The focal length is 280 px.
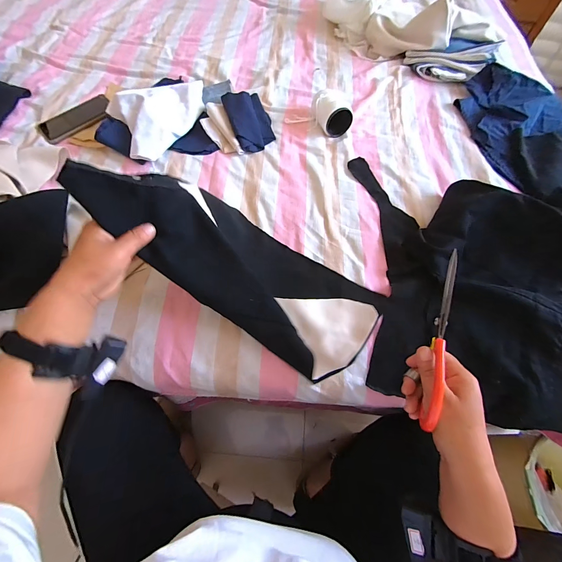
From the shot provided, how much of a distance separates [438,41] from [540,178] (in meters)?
0.451

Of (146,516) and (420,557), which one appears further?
(146,516)

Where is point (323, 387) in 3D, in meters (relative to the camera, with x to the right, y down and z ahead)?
(0.065, 0.162, 0.428)

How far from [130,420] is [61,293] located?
28.4cm

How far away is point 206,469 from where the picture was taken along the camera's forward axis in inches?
30.27

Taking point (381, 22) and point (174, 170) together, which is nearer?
point (174, 170)

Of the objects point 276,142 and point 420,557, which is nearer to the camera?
point 420,557

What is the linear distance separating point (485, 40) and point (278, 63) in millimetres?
546

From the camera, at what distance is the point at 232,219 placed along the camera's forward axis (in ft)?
1.558

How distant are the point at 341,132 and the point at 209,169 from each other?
0.303 meters

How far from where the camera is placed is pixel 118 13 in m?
0.881

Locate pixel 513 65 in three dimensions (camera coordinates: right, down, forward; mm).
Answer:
(699, -649, 847)

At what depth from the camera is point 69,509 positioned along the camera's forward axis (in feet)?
1.274

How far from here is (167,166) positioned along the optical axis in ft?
1.894

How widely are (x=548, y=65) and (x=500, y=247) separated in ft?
6.570

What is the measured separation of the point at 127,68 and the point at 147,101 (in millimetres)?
273

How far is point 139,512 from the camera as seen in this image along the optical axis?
17.72 inches

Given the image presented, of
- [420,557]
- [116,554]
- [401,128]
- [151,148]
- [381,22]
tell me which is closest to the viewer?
[420,557]

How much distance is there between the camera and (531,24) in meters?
1.487

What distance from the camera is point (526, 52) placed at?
0.848 meters

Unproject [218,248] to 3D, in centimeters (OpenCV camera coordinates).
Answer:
(-8.8, -4.6, 39.3)

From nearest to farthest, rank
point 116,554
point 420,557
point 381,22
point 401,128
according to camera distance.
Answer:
point 420,557, point 116,554, point 401,128, point 381,22

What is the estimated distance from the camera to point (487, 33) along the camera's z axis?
2.428 feet
